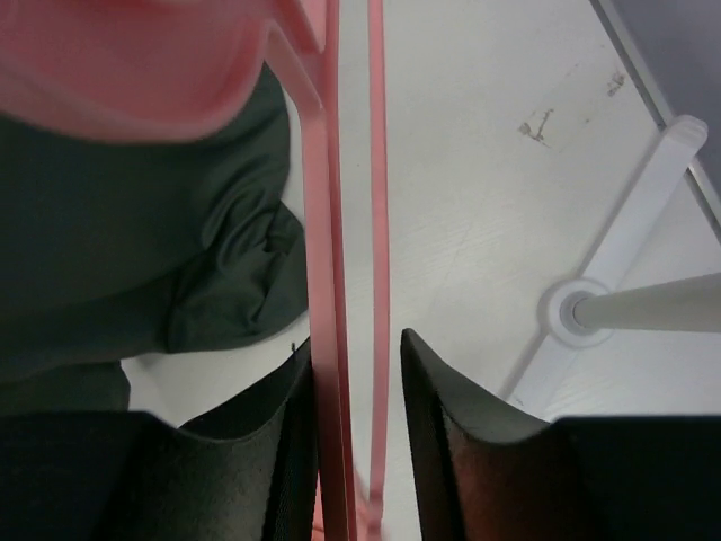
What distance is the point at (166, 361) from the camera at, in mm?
Seen from the camera, the point at (166, 361) lies at a depth of 440 millimetres.
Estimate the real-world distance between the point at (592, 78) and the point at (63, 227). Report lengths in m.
The direct distance between the point at (592, 78) and the point at (63, 227) works out to 0.454 metres.
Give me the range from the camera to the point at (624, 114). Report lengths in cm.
In this image, the depth of the point at (624, 114) is roughly 40.0 centimetres.
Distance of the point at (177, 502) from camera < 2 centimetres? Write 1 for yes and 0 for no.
0
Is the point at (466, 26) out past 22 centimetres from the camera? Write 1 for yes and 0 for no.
1
